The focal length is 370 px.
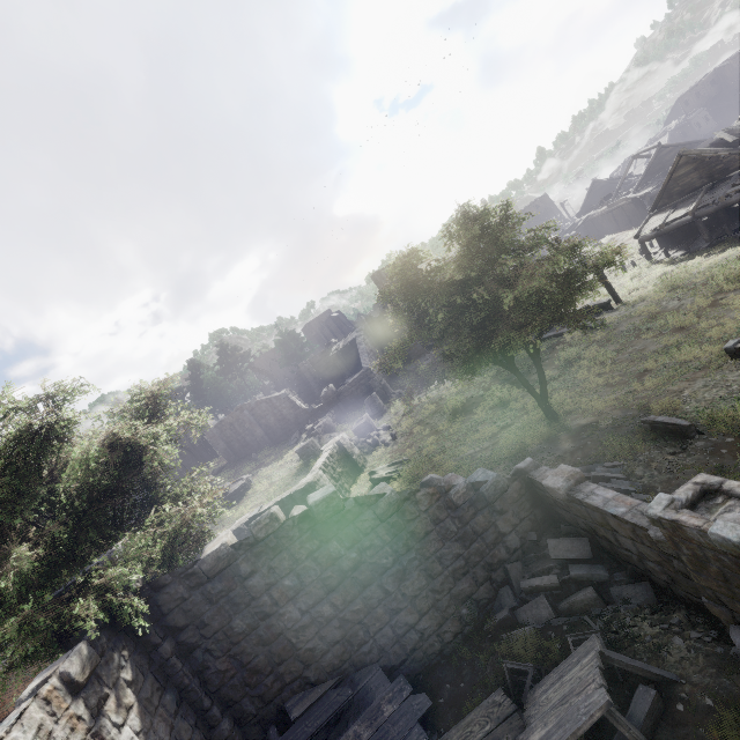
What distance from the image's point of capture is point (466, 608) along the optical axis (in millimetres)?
8984

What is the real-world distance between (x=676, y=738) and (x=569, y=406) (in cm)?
1222

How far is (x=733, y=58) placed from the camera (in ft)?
165

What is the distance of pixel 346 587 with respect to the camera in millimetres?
8375

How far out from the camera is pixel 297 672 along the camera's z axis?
26.2 feet

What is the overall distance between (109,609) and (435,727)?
6.69 meters

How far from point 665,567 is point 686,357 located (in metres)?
11.6

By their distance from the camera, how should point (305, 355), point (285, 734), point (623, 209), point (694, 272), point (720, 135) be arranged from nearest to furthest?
point (285, 734) < point (694, 272) < point (720, 135) < point (623, 209) < point (305, 355)

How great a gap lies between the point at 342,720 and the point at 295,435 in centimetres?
3126

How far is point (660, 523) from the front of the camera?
5.64m

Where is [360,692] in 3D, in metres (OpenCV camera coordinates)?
(-0.21, 6.92, 7.95)

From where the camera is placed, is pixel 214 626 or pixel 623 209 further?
pixel 623 209

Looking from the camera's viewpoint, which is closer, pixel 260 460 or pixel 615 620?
pixel 615 620

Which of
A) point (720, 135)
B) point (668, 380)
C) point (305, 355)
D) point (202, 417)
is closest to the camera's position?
point (202, 417)

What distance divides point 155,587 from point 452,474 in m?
7.16

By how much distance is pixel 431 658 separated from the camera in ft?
28.5

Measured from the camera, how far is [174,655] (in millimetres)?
7301

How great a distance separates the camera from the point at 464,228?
47.0 feet

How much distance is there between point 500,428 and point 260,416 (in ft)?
95.0

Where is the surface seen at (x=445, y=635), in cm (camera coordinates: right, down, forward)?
(180, 631, 880)

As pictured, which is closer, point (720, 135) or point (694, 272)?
point (694, 272)

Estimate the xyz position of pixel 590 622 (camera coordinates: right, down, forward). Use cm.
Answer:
(429, 492, 721)

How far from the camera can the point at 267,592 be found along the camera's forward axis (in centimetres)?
801
